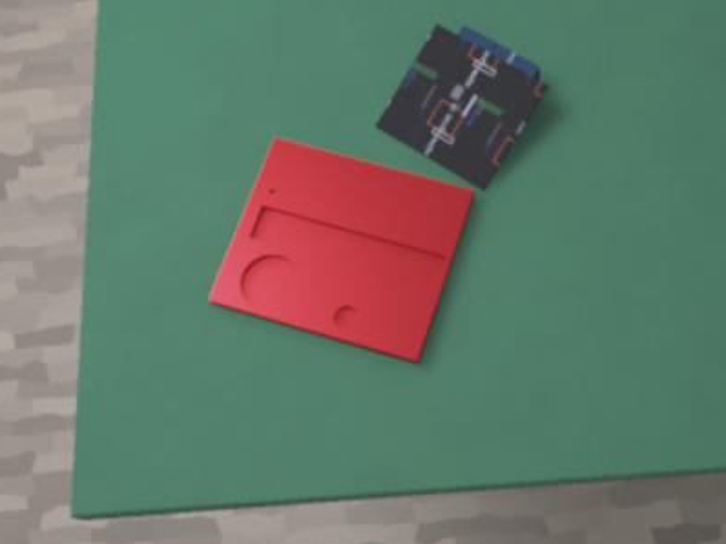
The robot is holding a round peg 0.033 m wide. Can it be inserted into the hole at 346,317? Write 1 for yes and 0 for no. 0
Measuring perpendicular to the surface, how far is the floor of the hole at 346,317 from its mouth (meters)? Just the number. 0.007
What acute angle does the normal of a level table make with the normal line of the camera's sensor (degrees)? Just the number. 22
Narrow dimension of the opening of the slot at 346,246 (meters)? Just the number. 0.034
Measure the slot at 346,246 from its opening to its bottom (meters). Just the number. 0.009
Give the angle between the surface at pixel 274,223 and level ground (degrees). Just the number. 1
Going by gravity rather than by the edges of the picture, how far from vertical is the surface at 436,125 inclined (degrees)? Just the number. 74
